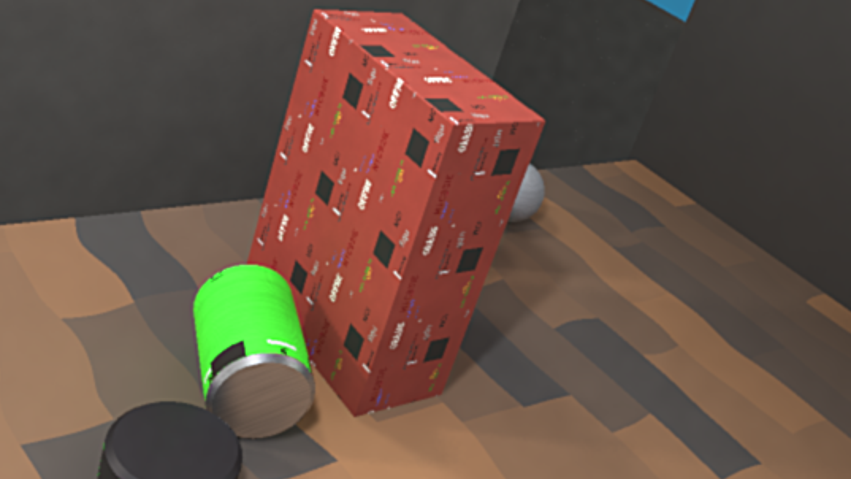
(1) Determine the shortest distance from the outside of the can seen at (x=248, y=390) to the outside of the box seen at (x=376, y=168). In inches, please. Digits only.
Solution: 0.6
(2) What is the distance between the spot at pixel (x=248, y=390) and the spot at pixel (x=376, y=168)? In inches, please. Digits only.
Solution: 6.8
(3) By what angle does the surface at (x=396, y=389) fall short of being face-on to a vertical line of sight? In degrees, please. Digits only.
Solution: 90
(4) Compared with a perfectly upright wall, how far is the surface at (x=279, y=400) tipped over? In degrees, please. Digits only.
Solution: 0
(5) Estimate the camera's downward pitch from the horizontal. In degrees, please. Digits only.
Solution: 29
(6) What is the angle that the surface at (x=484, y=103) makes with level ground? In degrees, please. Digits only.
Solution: 0
